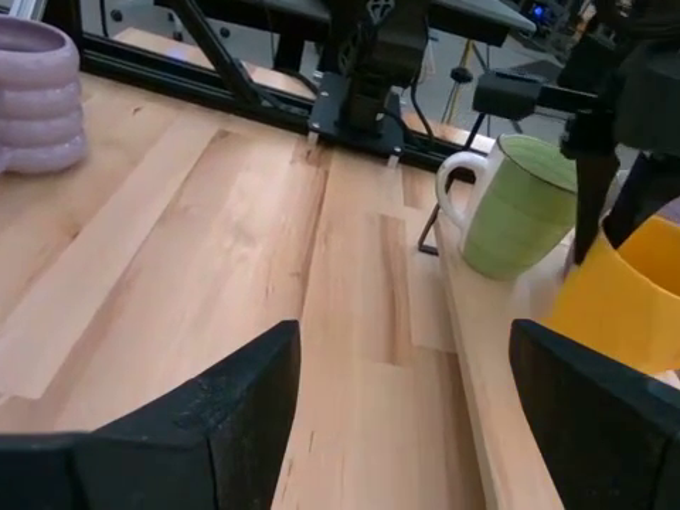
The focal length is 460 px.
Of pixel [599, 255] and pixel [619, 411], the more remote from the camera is pixel [599, 255].
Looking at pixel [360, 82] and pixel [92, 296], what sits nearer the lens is pixel [92, 296].
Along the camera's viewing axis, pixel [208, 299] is 36.2 centimeters out.
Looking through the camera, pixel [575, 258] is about 27.7 centimeters away.
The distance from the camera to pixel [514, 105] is 25.0 centimeters.
